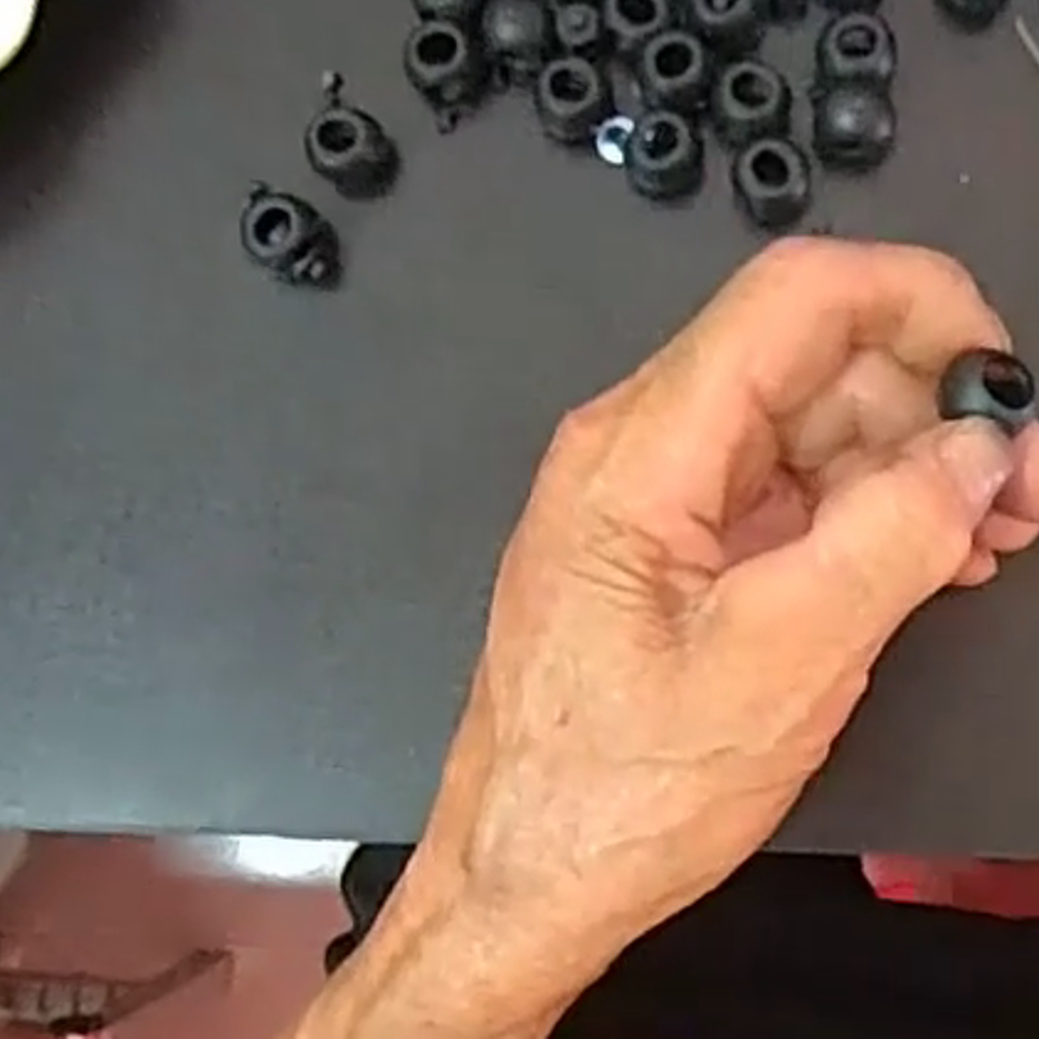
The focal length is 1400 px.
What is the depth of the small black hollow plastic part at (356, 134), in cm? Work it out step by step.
Opposite edges: (322, 78), (397, 172)
Physical size ~ 2.4 cm
Size in pixels = sqrt((397 - 322)**2 + (172 - 78)**2) = 120 px
Distance = focal length * physical size / size in pixels = 1400 * 2.4 / 120 = 28.0 cm
